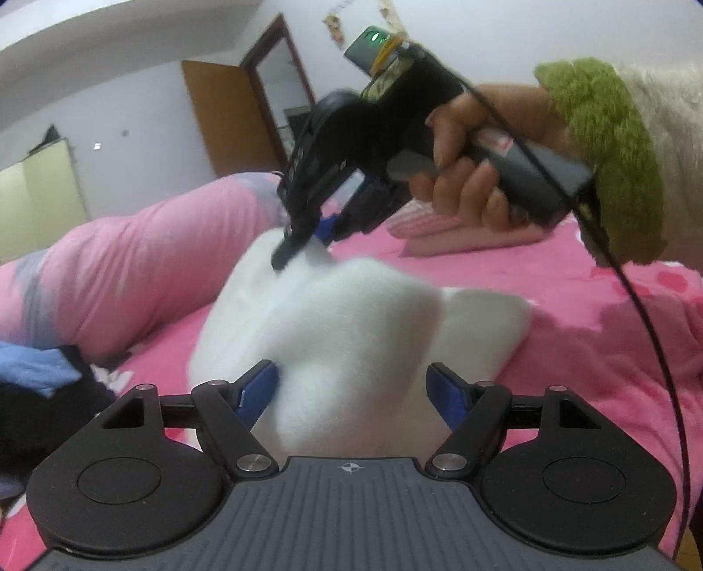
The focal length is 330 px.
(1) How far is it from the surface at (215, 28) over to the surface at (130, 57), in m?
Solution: 0.8
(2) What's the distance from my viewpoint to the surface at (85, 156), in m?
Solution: 1.7
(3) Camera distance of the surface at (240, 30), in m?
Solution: 2.1
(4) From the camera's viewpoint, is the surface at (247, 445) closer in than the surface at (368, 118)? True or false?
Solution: true
